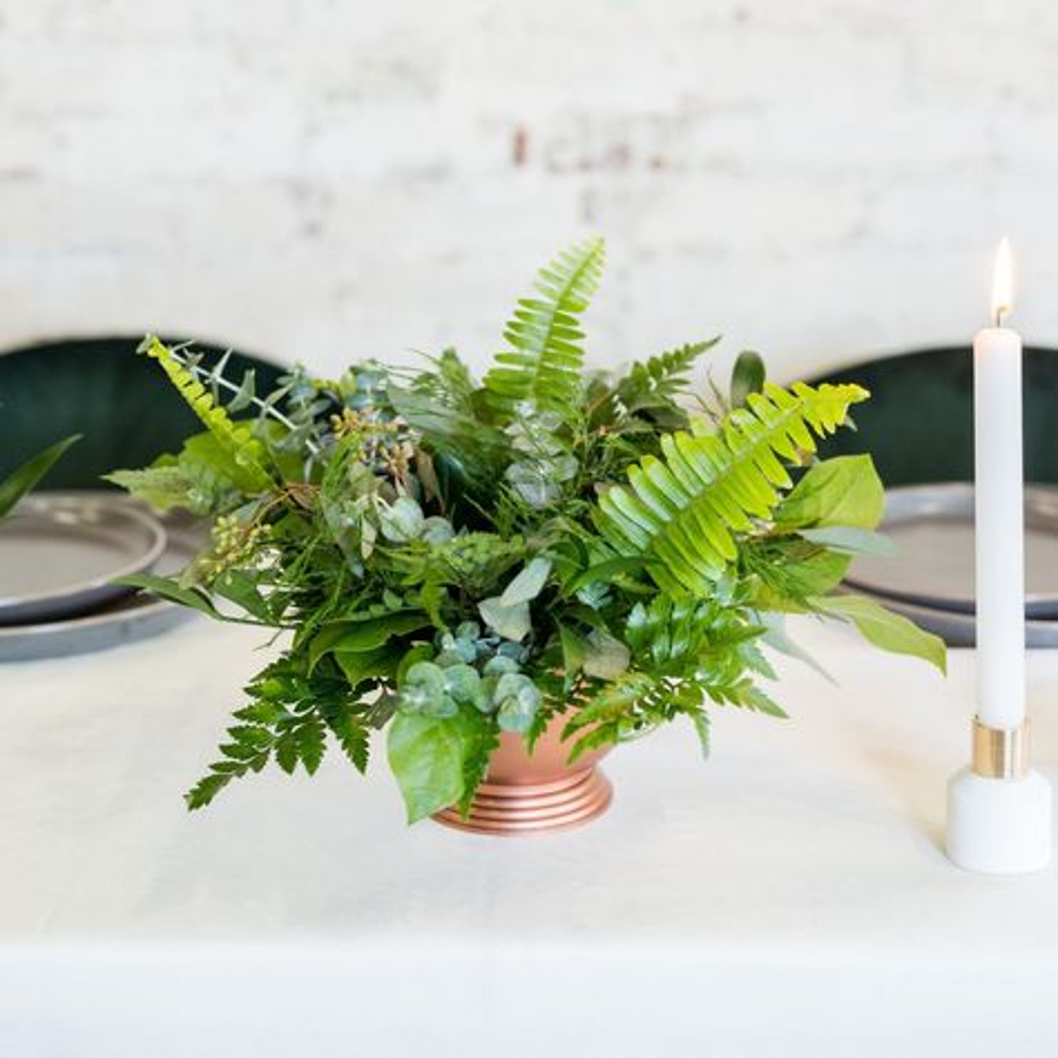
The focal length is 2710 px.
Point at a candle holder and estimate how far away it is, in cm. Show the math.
Location: (998, 806)
Edge pixels: (998, 728), (1001, 873)
Apparent span = sqrt((1001 - 998)^2 + (873 - 728)^2) = 145 px
Physical span: about 7.6 cm
Distance from the camera = focal length * physical span / apparent span = 2710 * 7.6 / 145 = 142.0 cm
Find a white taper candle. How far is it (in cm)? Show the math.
Location: (1001, 514)
Edge pixels: (1001, 246), (1001, 724)
Apparent span = 724 - 246 = 478 px
Physical span: about 24.4 cm
Distance from the camera = focal length * physical span / apparent span = 2710 * 24.4 / 478 = 138.3 cm
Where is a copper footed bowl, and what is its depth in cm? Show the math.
Location: (536, 789)
Edge pixels: (434, 818), (608, 751)
Apparent span = sqrt((608 - 434)^2 + (818 - 751)^2) = 186 px
Physical span: about 10.1 cm
Distance from the camera = focal length * physical span / apparent span = 2710 * 10.1 / 186 = 147.2 cm
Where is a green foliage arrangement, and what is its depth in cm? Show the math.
Location: (514, 543)
Edge pixels: (139, 583), (876, 516)
Apparent span = sqrt((876 - 139)^2 + (583 - 516)^2) = 740 px
Physical span: about 38.4 cm
Distance from the camera = focal length * physical span / apparent span = 2710 * 38.4 / 740 = 140.6 cm
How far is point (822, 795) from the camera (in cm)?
152.9
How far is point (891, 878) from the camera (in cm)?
142.0
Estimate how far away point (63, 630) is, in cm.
177.0
